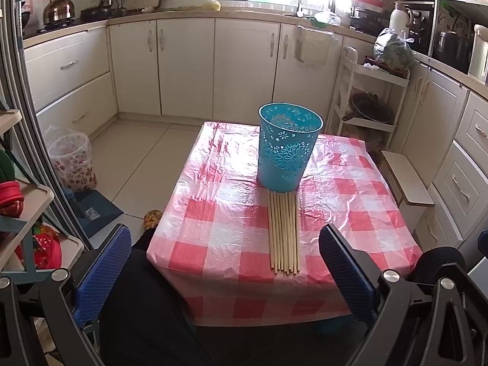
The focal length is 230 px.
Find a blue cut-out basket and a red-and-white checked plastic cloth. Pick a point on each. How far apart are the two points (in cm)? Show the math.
Blue cut-out basket: at (287, 156), depth ≈ 43.2 cm
Red-and-white checked plastic cloth: at (209, 246), depth ≈ 37.1 cm
Difference across the image ≈ 21.0 cm
Depth difference = 43.2 − 37.1 = 6.1 cm
Straight-line distance = √(difference across the image² + depth difference²) = √(21.0² + 6.1²) = 21.9 cm
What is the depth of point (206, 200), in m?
0.465
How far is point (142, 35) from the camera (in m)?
1.270
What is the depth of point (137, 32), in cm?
125.9
